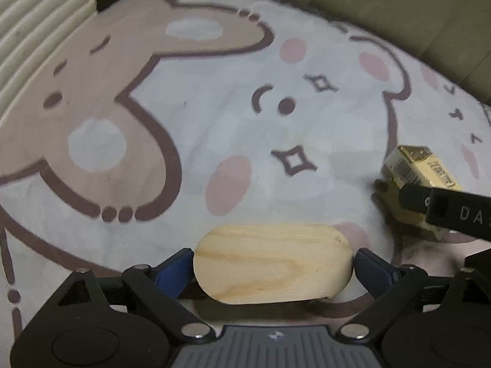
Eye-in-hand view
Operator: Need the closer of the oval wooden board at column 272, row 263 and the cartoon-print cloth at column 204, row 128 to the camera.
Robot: The oval wooden board sits closer.
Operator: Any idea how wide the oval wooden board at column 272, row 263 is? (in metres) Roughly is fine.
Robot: Around 0.04m across.
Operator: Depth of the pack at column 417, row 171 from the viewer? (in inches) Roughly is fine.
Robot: Close to 7in.
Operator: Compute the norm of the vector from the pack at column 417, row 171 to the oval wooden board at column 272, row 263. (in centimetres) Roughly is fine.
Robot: roughly 13cm
